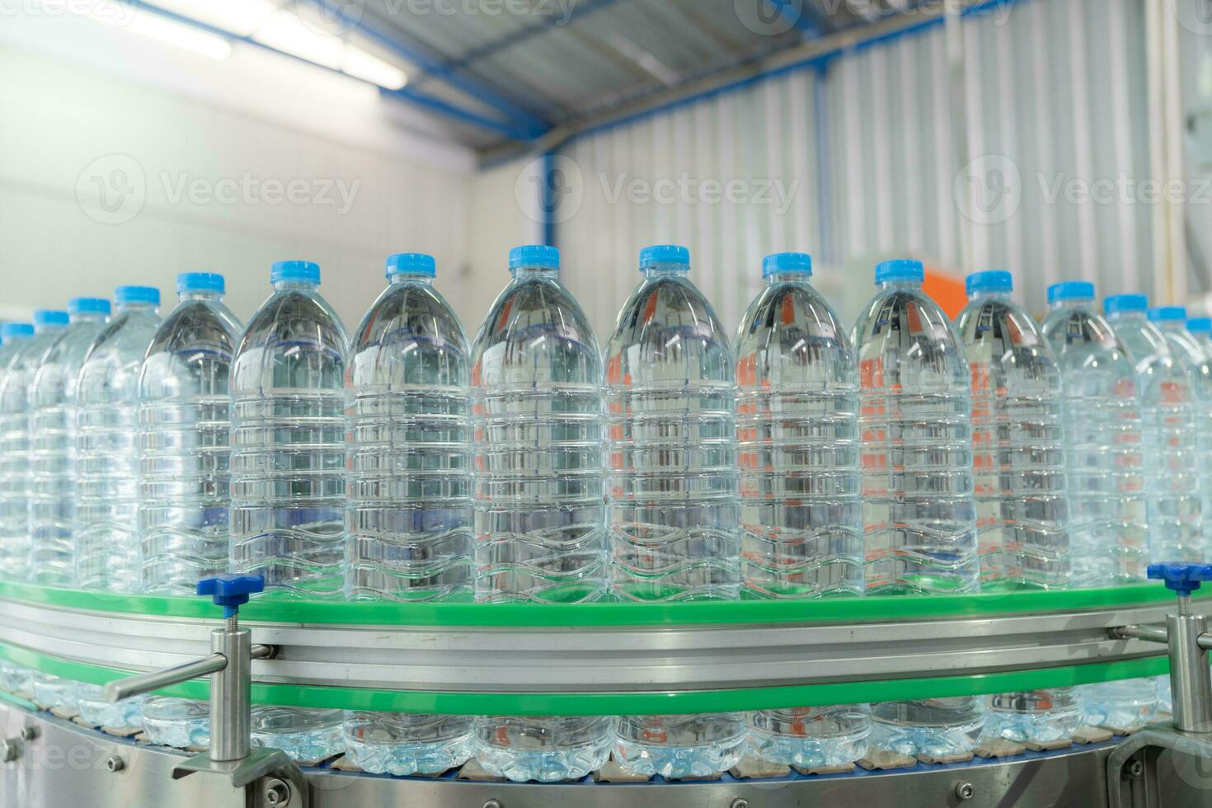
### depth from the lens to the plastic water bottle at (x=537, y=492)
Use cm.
66 centimeters or so.

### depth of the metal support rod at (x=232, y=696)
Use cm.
61 centimeters or so.

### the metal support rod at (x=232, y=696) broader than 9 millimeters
yes

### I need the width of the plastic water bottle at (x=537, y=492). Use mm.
About 72 millimeters.

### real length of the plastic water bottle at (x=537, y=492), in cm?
It measures roughly 31 centimeters.

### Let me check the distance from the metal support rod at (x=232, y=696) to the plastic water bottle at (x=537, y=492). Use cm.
roughly 20 centimeters

